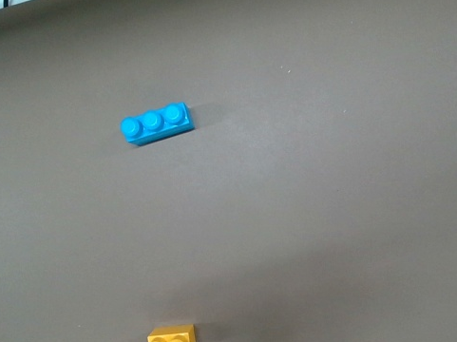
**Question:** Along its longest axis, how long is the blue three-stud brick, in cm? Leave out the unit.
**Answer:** 10

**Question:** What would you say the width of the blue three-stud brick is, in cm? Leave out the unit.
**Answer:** 4

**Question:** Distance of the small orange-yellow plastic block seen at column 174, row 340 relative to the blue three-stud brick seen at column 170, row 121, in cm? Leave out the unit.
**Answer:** 31

